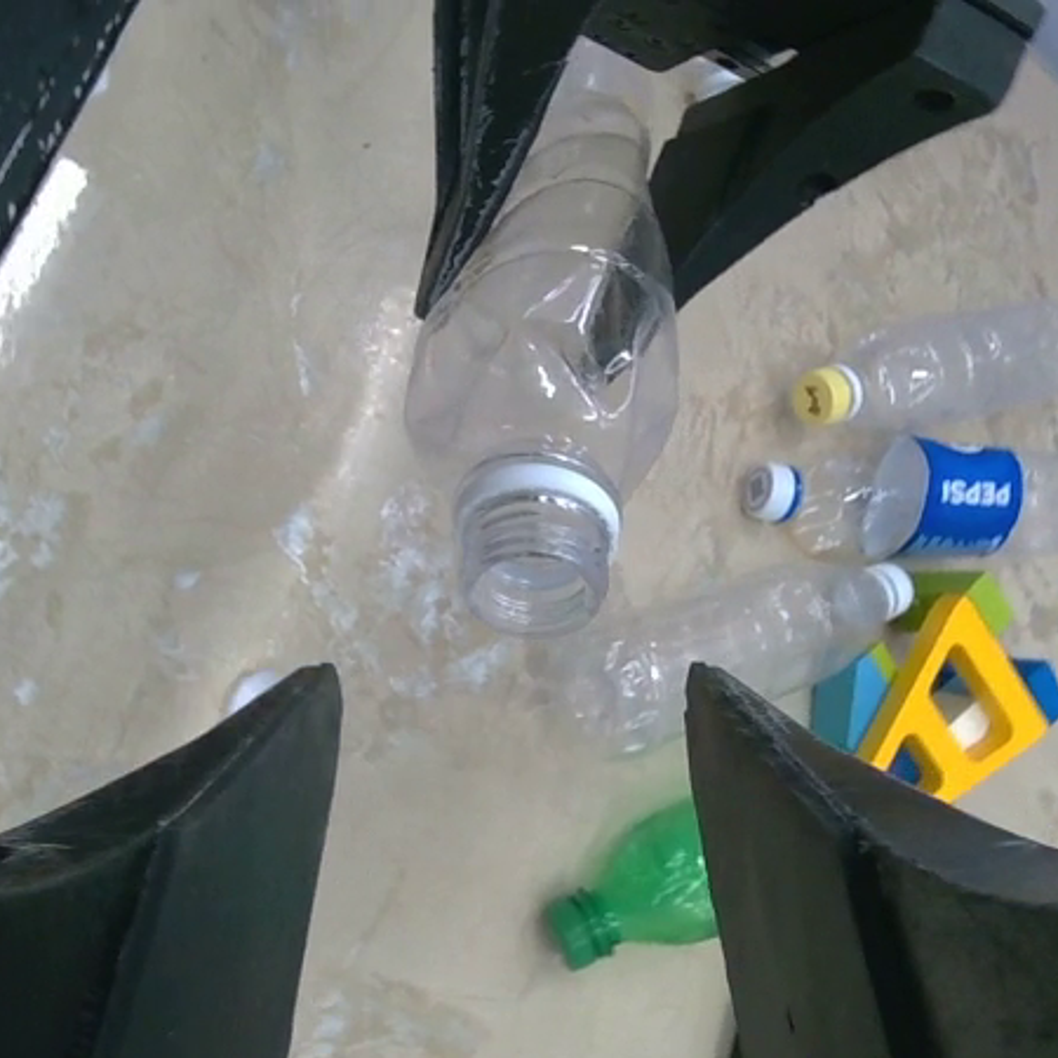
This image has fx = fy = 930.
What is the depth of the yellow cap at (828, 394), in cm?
47.2
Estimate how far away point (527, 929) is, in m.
0.416
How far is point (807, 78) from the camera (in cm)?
18.5
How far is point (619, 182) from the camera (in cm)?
19.9
